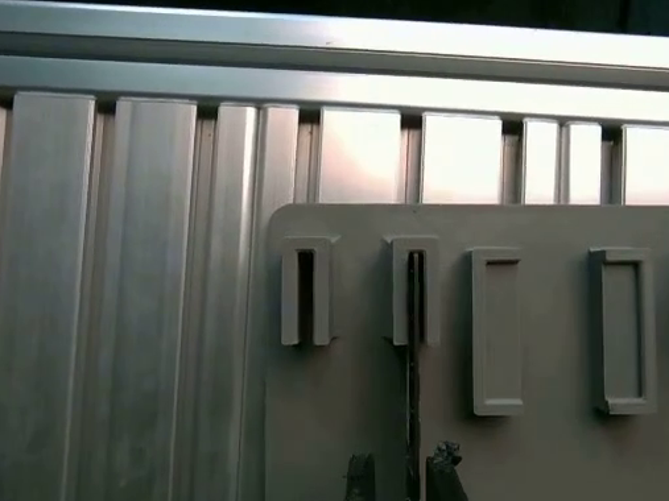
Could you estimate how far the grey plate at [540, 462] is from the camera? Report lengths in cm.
roughly 18.5cm
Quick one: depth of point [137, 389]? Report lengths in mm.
roughly 196mm
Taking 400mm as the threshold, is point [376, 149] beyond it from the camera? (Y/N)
N
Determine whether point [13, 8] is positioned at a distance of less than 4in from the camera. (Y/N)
N
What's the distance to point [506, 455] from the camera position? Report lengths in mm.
roughly 186mm
